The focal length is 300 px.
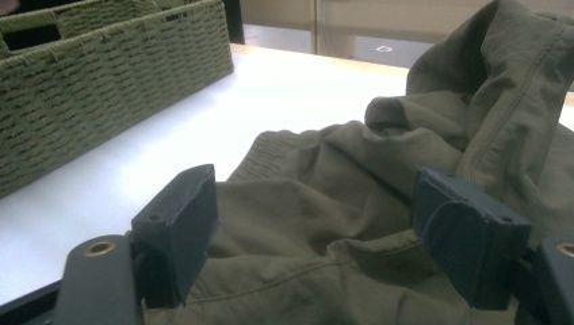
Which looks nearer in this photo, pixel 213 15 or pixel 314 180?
pixel 314 180

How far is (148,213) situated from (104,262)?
0.047 feet

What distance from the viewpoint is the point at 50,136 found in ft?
0.994

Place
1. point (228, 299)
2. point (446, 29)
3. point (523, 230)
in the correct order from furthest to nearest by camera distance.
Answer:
point (446, 29) → point (228, 299) → point (523, 230)

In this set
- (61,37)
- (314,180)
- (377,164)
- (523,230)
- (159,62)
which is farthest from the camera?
(61,37)

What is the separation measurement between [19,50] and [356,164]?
1.840 ft

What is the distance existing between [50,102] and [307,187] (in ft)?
0.926

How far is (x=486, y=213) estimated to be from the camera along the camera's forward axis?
0.066 metres

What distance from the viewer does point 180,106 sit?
1.407ft

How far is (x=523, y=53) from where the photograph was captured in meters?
0.164

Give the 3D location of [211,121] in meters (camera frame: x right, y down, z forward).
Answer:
(-0.100, -0.055, 0.393)

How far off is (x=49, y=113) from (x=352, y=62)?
473mm

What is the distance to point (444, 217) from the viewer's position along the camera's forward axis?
0.258ft

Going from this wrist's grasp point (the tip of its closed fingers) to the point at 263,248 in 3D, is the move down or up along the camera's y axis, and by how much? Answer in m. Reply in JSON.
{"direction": "down", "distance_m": 0.044}

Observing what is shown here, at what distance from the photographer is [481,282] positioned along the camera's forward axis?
67mm

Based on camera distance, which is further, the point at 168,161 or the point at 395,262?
the point at 168,161

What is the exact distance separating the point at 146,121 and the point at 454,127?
0.368m

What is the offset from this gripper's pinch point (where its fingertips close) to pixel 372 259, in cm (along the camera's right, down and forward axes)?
(3.9, 4.7, 5.0)

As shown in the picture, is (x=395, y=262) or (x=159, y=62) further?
(x=159, y=62)

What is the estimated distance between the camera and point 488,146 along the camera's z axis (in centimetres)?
15.4

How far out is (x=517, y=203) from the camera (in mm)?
139

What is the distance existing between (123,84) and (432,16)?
1380 millimetres

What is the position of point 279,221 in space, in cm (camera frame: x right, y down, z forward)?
(-0.5, 3.9, 19.3)

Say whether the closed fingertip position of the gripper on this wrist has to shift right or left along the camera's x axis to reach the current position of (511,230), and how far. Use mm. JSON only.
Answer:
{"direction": "right", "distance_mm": 40}

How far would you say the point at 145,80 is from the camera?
373 mm

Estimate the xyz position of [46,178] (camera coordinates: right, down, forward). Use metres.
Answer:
(-0.264, 0.017, 0.321)

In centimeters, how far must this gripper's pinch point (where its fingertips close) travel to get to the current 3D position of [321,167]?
10.3
